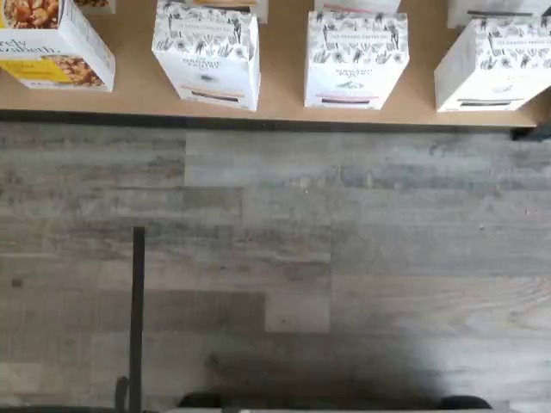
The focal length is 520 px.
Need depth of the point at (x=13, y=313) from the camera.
Roughly 84.7 cm
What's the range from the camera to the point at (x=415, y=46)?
Roughly 82.3 cm
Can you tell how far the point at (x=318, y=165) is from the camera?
Roughly 87.2 cm
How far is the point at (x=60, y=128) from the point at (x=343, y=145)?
Roughly 47.9 cm
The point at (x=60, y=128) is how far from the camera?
Roughly 88.2 cm
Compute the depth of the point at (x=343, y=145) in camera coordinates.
Roughly 87.6 cm
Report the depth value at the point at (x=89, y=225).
Roughly 86.2 cm
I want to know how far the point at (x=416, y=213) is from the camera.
Roughly 85.9 cm
